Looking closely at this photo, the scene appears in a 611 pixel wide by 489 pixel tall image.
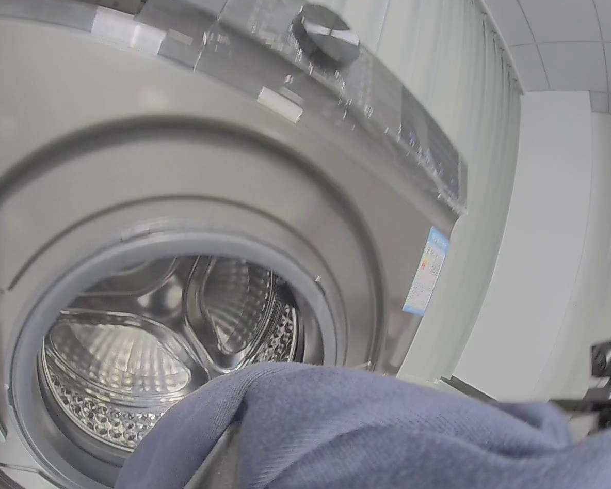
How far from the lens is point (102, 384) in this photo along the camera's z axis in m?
0.34

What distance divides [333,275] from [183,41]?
23.0cm

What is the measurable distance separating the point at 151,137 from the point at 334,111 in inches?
5.65

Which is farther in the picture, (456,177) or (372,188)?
(456,177)

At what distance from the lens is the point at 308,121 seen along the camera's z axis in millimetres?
206

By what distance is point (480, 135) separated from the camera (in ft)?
5.16

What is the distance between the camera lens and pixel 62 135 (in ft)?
0.38

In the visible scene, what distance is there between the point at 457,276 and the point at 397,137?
67.28 inches

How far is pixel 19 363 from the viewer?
10.9 cm

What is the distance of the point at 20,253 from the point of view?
11.2 cm

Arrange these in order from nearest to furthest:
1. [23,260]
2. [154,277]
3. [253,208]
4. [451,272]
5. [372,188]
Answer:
1. [23,260]
2. [253,208]
3. [372,188]
4. [154,277]
5. [451,272]

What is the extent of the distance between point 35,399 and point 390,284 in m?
0.37

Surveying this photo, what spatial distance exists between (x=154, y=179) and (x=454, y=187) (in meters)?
0.35

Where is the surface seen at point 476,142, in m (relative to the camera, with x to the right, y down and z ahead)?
(1.084, -0.654, 1.545)

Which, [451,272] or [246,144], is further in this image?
[451,272]

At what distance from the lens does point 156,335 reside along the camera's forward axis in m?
0.44

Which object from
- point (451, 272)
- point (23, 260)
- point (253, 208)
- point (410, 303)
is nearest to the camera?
point (23, 260)

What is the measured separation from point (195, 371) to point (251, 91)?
20.94 inches

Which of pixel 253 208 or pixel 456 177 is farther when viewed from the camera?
pixel 456 177

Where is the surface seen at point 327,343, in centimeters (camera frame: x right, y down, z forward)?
(2.5, 10.3, 27.1)

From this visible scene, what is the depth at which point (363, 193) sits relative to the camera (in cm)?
25.4

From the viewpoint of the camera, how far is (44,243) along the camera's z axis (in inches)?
4.79

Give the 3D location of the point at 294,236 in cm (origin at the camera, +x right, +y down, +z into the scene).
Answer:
(-0.9, -0.7, 23.4)
